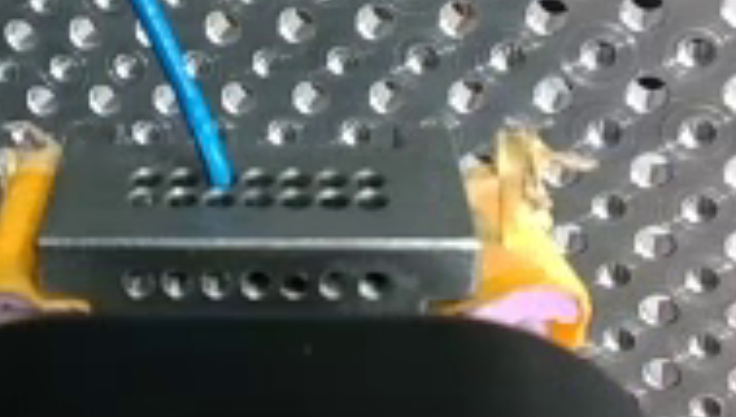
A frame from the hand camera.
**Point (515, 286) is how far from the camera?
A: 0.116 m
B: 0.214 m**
A

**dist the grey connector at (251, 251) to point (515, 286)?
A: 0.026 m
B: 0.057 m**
A

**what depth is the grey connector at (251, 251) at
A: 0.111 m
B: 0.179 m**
A

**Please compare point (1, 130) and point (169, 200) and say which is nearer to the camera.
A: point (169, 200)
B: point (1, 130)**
A

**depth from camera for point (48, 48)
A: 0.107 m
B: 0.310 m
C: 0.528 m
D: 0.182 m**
B

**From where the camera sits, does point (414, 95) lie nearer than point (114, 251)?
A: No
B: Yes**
A

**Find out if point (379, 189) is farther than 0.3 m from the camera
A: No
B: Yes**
A

